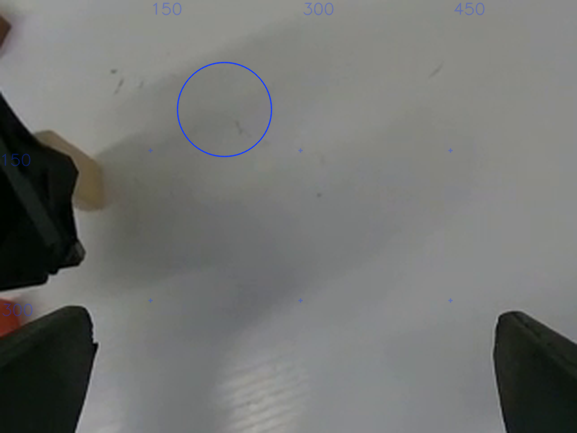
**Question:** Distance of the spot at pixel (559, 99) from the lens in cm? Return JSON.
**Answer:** {"result_cm": 40}

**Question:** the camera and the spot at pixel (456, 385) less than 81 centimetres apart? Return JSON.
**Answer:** {"result": true}

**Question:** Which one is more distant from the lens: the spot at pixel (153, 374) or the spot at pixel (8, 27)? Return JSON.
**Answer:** {"result": "spot at pixel (8, 27)"}

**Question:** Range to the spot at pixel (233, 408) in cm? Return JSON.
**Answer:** {"result_cm": 39}

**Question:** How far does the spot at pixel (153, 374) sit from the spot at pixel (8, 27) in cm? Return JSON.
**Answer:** {"result_cm": 25}

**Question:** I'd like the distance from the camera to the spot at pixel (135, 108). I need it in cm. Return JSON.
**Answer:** {"result_cm": 45}

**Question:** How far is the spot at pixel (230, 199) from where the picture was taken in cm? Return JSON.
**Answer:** {"result_cm": 42}

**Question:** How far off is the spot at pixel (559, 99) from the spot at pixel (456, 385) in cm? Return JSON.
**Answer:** {"result_cm": 18}

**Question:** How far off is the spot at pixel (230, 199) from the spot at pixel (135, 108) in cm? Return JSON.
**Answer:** {"result_cm": 9}

